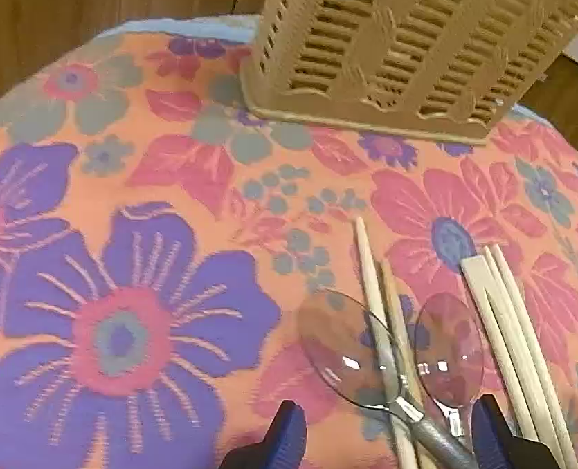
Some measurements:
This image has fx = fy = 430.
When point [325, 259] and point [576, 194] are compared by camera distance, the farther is point [576, 194].
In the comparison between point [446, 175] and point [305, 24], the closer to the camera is point [305, 24].
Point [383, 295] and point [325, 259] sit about 3.1 centimeters from each other.
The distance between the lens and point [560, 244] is 25.4 centimeters.
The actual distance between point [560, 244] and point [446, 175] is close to 9.8 centimeters.
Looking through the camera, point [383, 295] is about 18.6 centimeters away.
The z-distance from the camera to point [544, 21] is 20.1 centimeters.
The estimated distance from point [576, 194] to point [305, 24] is 27.1 centimeters.
